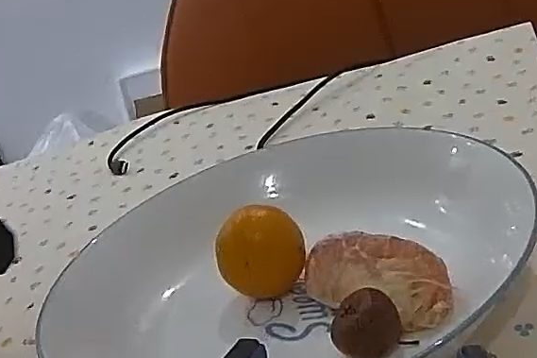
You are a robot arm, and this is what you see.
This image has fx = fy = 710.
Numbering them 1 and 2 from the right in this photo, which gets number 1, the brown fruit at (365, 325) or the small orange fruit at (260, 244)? The brown fruit
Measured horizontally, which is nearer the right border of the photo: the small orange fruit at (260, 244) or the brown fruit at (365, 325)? The brown fruit
